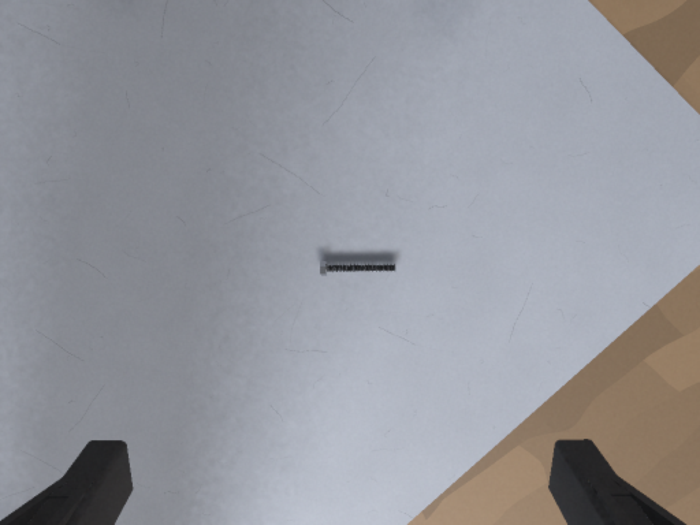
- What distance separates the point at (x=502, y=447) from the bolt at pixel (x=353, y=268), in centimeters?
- 9.1 cm
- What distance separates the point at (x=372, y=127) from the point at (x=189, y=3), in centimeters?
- 6.9 cm
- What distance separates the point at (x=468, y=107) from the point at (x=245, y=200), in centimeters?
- 8.0 cm
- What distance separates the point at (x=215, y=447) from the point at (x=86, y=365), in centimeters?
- 5.8 cm
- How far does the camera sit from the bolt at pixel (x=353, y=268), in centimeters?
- 18.0 cm
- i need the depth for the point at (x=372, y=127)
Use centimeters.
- 17.1 cm
